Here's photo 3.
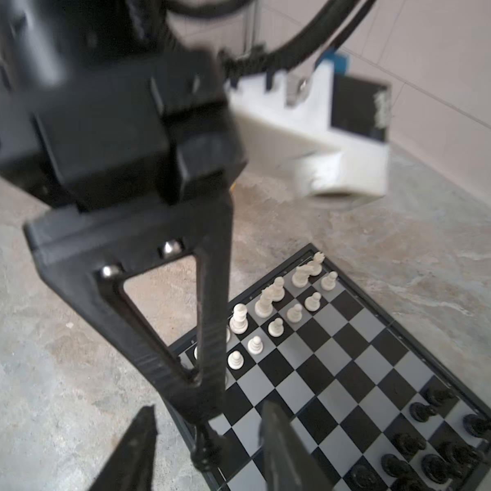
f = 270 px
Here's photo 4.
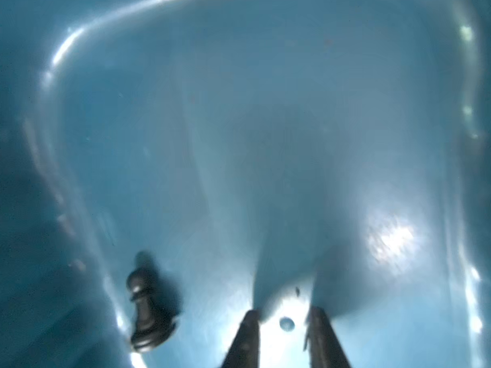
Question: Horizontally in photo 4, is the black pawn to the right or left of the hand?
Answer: Left

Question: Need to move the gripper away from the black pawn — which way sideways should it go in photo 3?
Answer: Left

